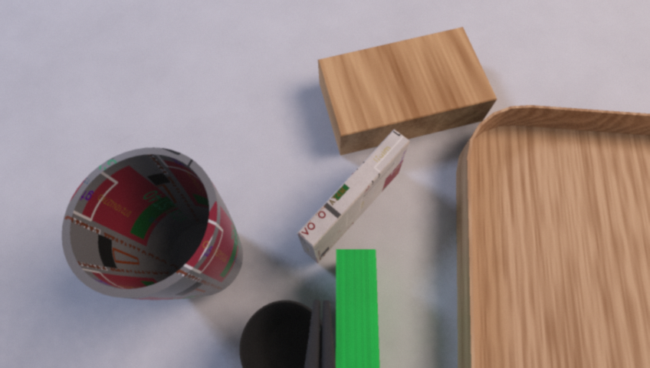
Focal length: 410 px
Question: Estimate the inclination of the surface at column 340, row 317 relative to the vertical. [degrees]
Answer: About 90°.

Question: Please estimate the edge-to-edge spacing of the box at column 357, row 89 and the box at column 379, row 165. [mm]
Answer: About 15 mm.

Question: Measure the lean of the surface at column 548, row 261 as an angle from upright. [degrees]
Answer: About 90°.

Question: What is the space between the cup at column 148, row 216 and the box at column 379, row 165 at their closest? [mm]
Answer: About 38 mm.

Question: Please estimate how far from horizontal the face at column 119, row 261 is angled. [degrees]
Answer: About 85°.

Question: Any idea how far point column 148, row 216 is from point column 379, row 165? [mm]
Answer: About 152 mm.

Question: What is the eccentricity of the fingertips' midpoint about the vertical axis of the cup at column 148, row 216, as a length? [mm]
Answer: About 105 mm.

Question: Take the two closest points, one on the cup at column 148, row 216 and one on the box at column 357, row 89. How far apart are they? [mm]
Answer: About 97 mm.

